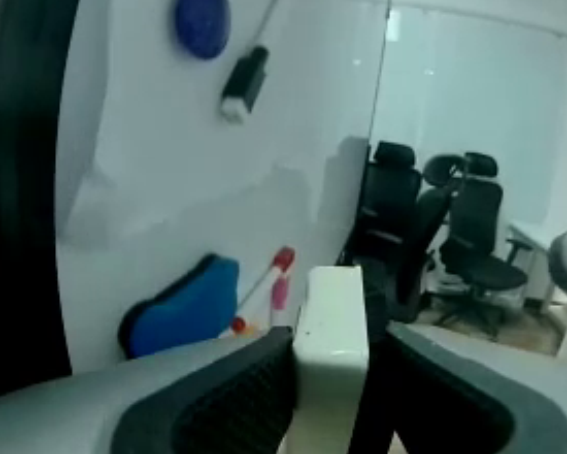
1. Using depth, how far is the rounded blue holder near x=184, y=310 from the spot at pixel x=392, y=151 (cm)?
That's roughly 228.0 cm.
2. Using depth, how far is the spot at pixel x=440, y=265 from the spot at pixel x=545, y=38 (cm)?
That's roughly 203.5 cm.
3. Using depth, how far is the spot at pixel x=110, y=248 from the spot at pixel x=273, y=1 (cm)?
That's roughly 14.8 cm.
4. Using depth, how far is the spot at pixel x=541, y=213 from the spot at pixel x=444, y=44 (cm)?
That's roughly 160.1 cm.
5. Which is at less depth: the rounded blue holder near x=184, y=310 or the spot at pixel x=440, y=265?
The closer one is the rounded blue holder near x=184, y=310.
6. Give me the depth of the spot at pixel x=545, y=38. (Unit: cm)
The spot at pixel x=545, y=38 sits about 166.0 cm away.
